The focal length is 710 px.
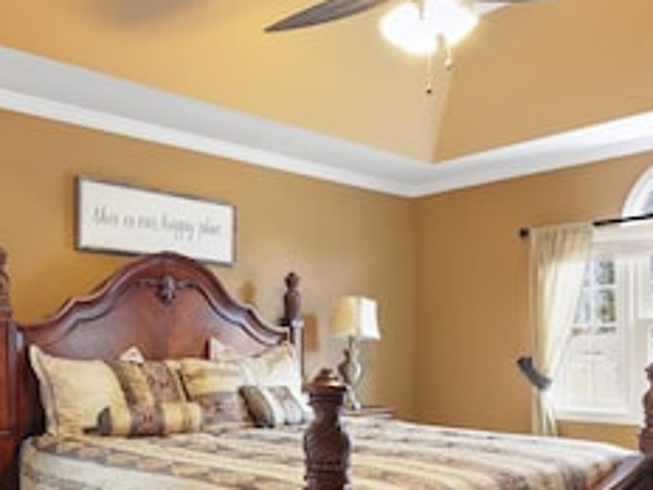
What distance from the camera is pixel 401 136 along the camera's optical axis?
529 cm

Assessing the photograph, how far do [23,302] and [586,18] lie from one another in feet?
11.8

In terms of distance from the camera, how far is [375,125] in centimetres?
508

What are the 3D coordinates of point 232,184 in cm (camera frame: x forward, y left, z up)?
(496, 69, 38)

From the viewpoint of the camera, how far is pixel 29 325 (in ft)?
11.7

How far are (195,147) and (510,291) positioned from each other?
2656 mm

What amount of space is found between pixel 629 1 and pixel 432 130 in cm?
147

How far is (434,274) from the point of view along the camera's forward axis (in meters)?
6.18

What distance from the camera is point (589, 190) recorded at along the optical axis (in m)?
5.49

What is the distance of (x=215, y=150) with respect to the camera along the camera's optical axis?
16.0 feet

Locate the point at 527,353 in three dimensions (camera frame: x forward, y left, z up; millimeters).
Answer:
(5540, -1451, -865)

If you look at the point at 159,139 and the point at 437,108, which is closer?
the point at 159,139

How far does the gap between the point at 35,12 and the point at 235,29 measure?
1096 millimetres

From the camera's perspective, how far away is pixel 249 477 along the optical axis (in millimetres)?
2253

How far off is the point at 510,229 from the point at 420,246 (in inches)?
31.8

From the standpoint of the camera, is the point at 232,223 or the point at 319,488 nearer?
the point at 319,488

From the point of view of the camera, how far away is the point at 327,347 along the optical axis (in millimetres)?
5548

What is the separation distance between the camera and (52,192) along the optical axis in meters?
3.96

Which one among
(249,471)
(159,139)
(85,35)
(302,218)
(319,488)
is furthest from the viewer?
(302,218)

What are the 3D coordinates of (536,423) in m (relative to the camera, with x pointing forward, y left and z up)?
(5.36, -1.49, -1.36)

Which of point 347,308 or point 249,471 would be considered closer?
point 249,471

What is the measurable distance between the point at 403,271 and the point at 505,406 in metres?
1.40

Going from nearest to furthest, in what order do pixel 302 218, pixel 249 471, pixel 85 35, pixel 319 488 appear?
pixel 319 488
pixel 249 471
pixel 85 35
pixel 302 218
